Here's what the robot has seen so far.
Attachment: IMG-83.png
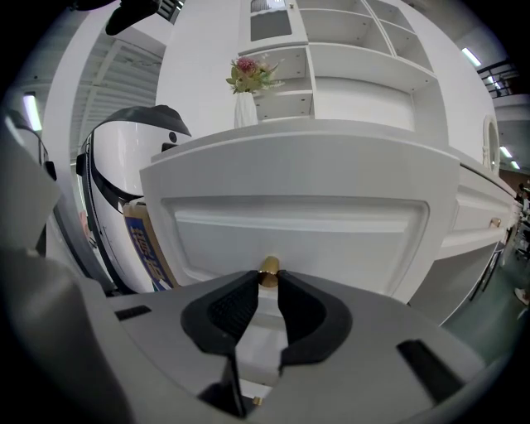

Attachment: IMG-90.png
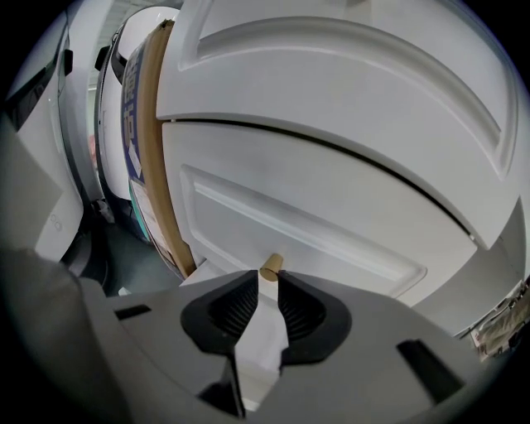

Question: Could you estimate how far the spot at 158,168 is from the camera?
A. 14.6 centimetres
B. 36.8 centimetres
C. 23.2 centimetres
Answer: A

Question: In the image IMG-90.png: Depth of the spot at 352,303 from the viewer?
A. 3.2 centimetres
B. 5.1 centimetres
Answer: B

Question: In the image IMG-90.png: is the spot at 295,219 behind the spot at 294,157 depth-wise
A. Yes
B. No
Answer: A

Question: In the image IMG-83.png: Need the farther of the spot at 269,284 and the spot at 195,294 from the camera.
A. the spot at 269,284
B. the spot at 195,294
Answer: A

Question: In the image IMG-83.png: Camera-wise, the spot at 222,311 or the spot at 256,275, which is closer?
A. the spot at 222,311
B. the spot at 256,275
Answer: A

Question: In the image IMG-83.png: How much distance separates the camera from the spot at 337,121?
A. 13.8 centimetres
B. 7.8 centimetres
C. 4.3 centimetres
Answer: B

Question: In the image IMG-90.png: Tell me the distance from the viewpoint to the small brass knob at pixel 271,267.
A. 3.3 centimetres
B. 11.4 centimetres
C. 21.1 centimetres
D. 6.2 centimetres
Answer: B

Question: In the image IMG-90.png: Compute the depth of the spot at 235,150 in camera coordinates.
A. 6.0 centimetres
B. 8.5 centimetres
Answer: B

